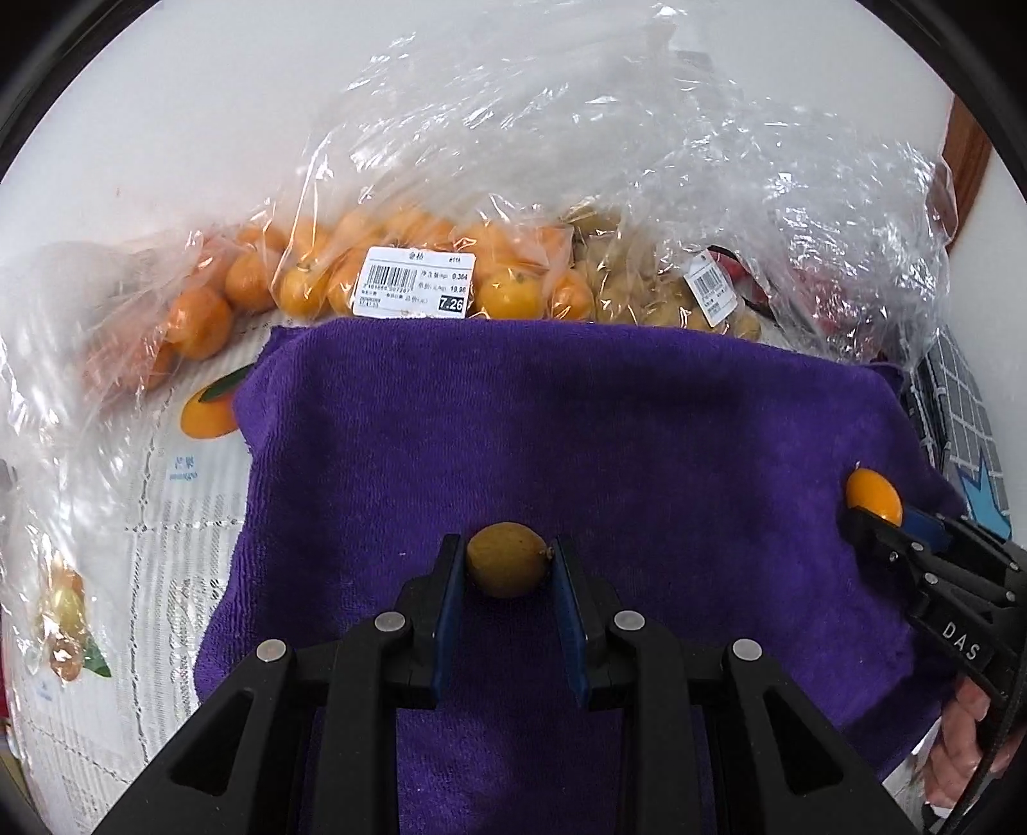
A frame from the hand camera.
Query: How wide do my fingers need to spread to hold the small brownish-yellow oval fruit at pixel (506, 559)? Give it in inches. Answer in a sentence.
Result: The width of the small brownish-yellow oval fruit at pixel (506, 559) is 1.0 inches.
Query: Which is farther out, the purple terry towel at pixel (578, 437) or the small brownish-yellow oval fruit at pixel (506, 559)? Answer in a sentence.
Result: Of the purple terry towel at pixel (578, 437) and the small brownish-yellow oval fruit at pixel (506, 559), the more remote from the camera is the purple terry towel.
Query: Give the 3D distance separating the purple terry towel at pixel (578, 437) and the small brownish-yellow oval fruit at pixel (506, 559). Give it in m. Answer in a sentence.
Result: Measured point to point, the purple terry towel at pixel (578, 437) and the small brownish-yellow oval fruit at pixel (506, 559) are 0.062 meters apart.
